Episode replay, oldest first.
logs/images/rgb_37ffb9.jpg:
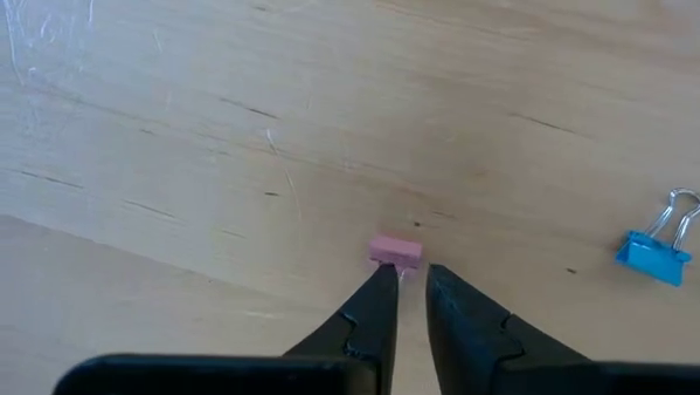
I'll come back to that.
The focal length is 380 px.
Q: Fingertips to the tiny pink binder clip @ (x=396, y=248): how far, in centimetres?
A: about 1.2 cm
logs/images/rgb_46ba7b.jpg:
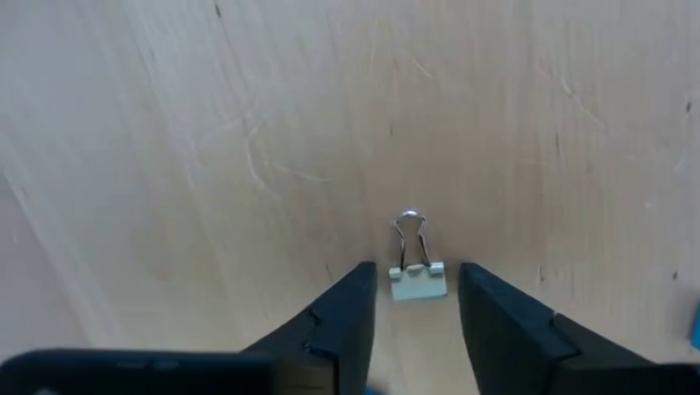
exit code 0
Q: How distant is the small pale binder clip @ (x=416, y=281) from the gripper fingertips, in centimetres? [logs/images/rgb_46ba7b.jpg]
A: about 1.4 cm
